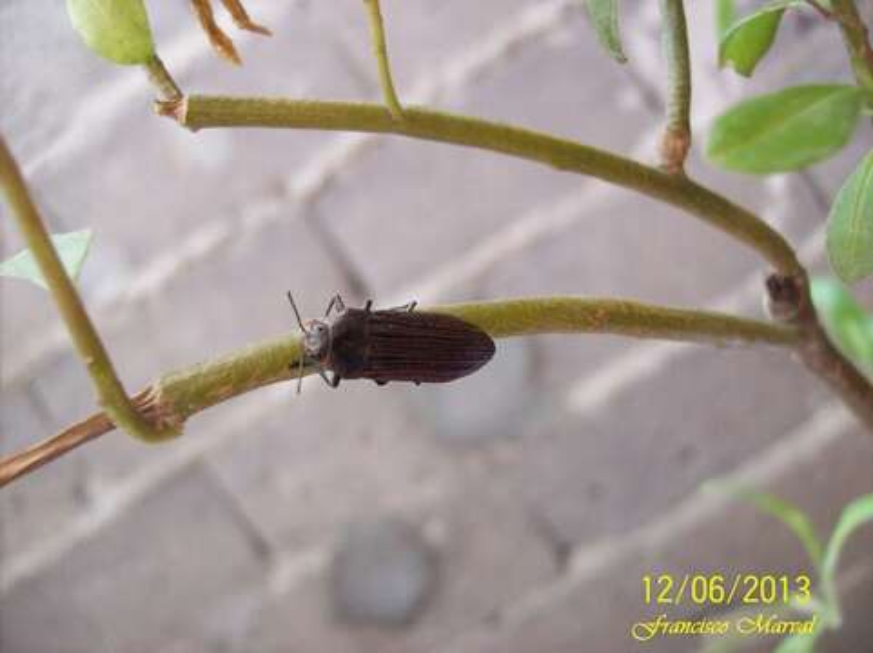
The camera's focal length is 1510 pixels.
How do pixel <273, 354> and the beetle at <391, 345> compare, which is closer to the camera?
=> pixel <273, 354>
What's the 3D distance the green leaf at <784, 129> to the thin twig at <496, 140> in centimetres? Leave out the unit.
=> 4.8
Please compute the straight-line distance between pixel <115, 398> and pixel <273, 354>. Answer in centimetres. Leave out the unit.
=> 1.7
ok so the thin twig at <496, 140> and the green leaf at <784, 129>, which one is further away from the camera in this shot
=> green leaf
What depth does the camera see pixel <156, 399> at in centimetres? Leave out the unit.
=> 15.3
Estimate the camera's range to pixel <734, 135>. Answer in centimetres. Leave out the unit.
=> 20.2
Need depth of pixel <115, 398> from the camera. Answer in centimetres. Leave out the unit.
=> 15.0
